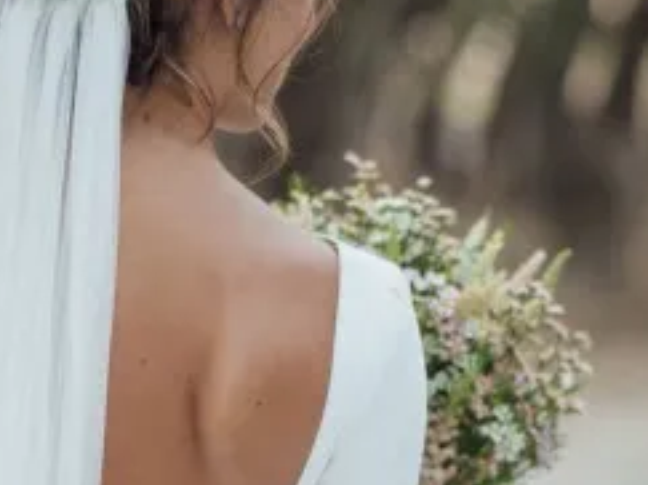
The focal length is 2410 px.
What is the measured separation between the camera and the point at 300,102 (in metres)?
21.2

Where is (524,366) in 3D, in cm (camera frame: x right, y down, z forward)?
(23, 14, 274)

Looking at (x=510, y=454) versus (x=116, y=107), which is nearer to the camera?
(x=116, y=107)

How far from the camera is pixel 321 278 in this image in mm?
2034

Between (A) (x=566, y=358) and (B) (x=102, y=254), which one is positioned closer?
(B) (x=102, y=254)

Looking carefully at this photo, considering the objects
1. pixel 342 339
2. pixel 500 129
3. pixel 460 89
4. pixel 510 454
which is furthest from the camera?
pixel 460 89

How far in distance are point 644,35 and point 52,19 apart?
24586 millimetres

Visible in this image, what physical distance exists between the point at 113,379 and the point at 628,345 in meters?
18.5

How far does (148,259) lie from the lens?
207 cm

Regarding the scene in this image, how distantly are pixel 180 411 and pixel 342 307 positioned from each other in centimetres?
17

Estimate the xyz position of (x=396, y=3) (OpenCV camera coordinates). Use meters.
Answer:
(0.66, -2.20, 22.20)

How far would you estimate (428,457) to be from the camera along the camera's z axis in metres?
2.64

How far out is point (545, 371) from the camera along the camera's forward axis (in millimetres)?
2791

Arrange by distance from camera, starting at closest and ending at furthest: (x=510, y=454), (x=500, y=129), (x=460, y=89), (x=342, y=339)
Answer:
(x=342, y=339)
(x=510, y=454)
(x=500, y=129)
(x=460, y=89)

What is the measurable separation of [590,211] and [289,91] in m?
6.15

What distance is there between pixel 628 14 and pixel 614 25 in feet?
1.13

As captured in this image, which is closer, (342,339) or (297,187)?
(342,339)

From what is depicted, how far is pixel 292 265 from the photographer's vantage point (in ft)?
6.67

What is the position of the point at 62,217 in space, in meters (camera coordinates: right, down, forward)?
(-0.22, -0.02, 2.07)

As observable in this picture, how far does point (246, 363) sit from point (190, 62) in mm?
281

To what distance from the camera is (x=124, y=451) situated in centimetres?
207

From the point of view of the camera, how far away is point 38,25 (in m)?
2.11

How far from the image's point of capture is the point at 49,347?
2065 millimetres
